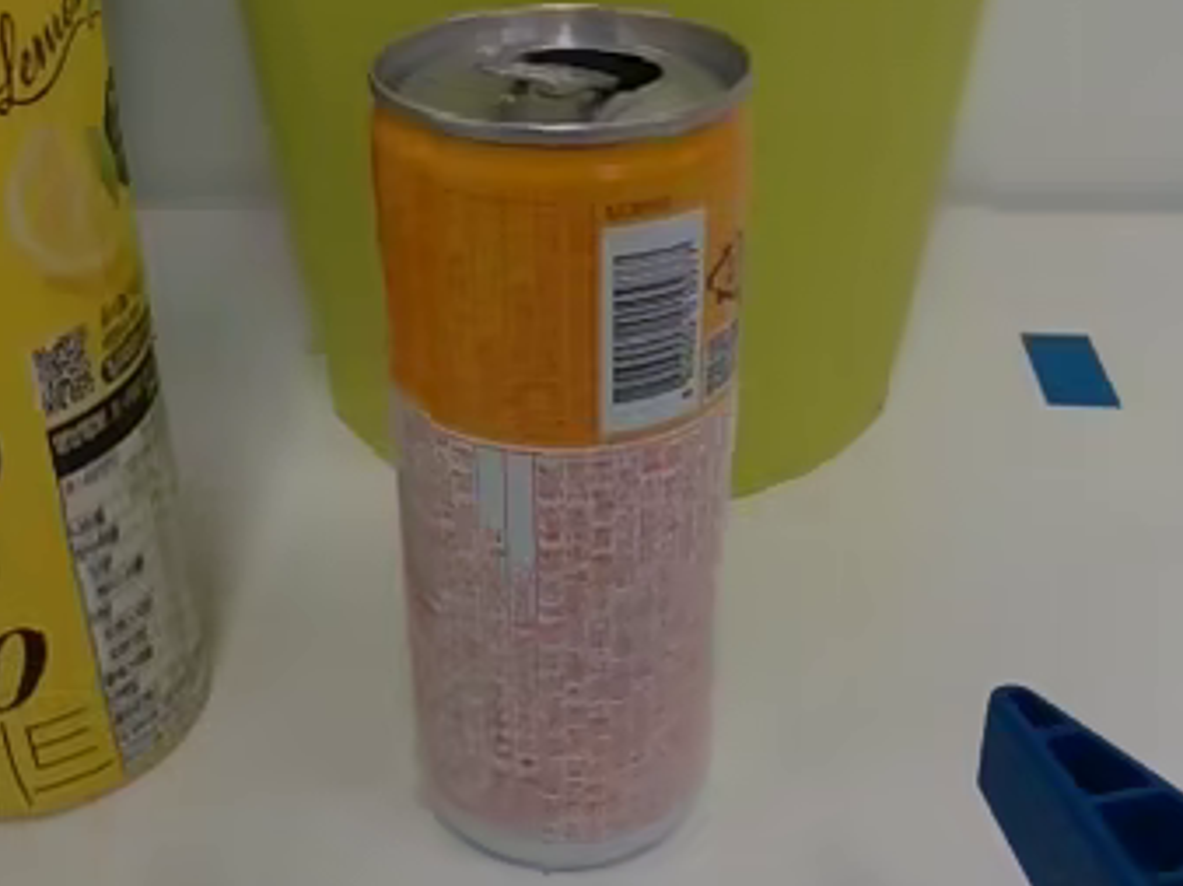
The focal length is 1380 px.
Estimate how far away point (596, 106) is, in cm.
17.3
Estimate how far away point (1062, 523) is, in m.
0.31
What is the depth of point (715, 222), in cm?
17.7
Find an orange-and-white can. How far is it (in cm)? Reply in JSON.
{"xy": [558, 428], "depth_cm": 18.4}
